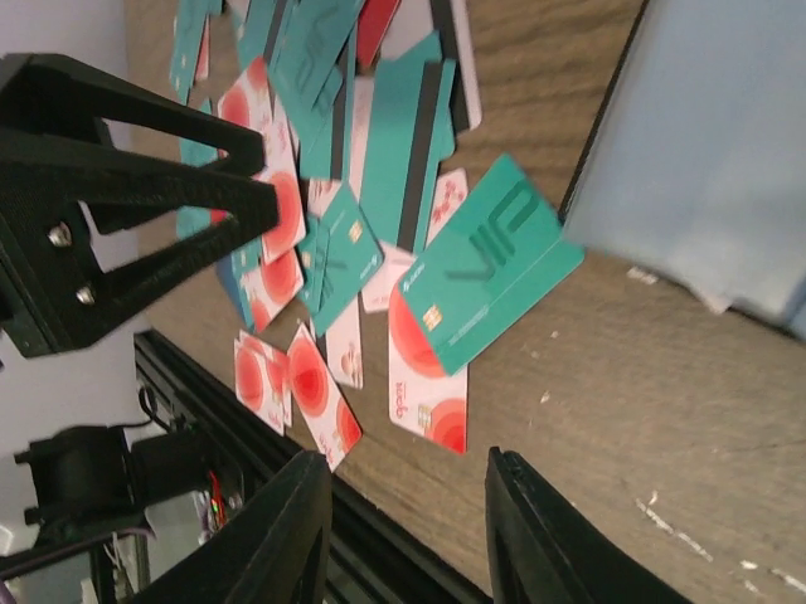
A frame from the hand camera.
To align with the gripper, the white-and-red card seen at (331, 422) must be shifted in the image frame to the right.
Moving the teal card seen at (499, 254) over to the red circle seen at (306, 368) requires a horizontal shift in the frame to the left.
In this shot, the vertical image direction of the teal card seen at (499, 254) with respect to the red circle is up.
